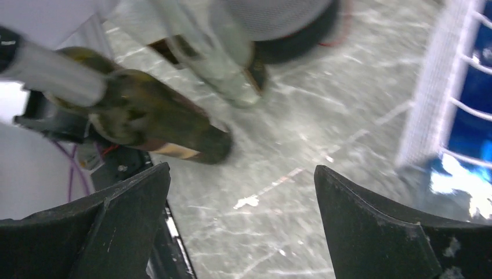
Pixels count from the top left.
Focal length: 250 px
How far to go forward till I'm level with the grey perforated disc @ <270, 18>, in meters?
0.267 m.
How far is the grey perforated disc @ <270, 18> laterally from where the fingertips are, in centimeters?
3.2 cm right.
